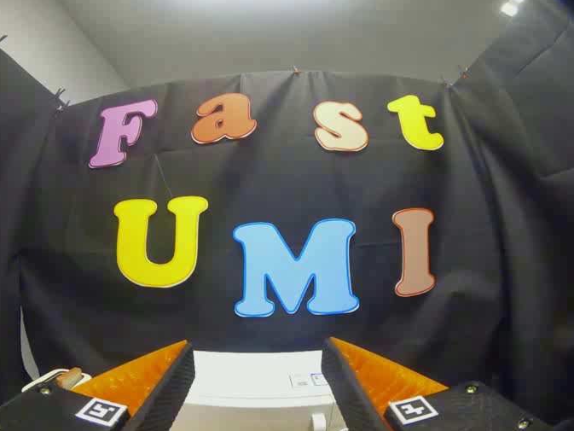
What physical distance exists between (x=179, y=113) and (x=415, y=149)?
2.778 ft

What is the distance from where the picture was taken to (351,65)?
6.320 ft

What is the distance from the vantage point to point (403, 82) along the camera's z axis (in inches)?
39.87

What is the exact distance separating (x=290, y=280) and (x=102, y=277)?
0.57 metres

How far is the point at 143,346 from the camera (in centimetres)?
65.5

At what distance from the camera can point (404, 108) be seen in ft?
3.11

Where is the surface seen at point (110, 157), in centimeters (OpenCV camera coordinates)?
(-60.7, -24.6, 81.8)

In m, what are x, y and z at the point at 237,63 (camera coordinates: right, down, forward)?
(-0.360, -1.414, 1.918)

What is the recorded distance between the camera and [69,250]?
697mm

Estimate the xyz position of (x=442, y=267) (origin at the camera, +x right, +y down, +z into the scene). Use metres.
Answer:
(0.491, 0.176, 0.767)

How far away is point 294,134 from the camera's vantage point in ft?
2.87

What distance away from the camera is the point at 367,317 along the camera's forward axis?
0.71 meters

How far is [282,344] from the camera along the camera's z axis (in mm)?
682

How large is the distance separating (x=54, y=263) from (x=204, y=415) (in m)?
0.75

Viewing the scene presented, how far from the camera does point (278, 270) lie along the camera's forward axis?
73.3cm

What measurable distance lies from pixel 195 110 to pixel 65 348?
3.513 ft

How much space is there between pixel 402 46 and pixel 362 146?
162.3 cm

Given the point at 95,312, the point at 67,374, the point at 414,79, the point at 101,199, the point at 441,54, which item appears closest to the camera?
the point at 67,374

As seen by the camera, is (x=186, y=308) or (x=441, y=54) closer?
(x=186, y=308)

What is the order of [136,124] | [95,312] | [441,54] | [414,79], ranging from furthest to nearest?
[441,54] → [414,79] → [136,124] → [95,312]

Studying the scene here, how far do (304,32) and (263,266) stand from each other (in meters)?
1.95

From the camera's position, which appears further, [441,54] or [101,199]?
[441,54]

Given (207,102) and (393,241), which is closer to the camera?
(393,241)
